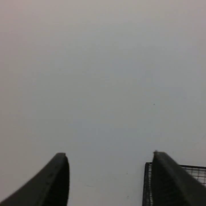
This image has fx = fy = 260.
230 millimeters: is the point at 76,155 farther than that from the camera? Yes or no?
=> yes
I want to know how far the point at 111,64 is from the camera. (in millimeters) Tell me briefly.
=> Approximately 516 millimeters.
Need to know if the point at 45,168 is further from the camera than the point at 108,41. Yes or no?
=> no
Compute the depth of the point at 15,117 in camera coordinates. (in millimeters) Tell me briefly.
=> 528 millimeters.
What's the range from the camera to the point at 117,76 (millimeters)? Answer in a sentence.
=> I'd estimate 517 millimeters.
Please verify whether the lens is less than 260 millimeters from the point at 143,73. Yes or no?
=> no
